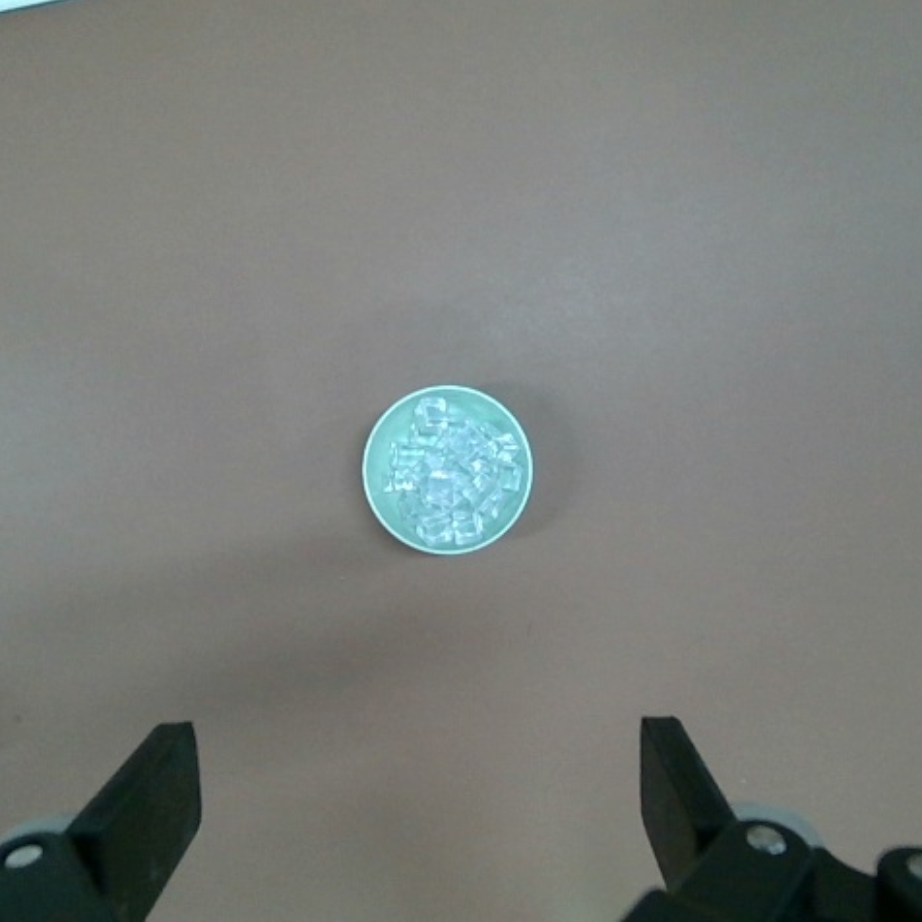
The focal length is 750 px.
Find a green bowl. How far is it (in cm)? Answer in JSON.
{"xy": [475, 403], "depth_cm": 60.4}
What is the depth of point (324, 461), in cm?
64.4
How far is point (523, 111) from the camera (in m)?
0.621
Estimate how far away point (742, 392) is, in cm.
63.9
